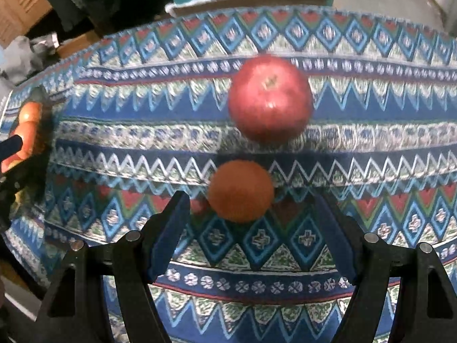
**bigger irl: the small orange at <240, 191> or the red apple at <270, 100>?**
red apple

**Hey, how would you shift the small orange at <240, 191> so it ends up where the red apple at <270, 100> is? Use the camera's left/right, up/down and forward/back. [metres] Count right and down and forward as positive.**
(0.020, -0.059, 0.004)

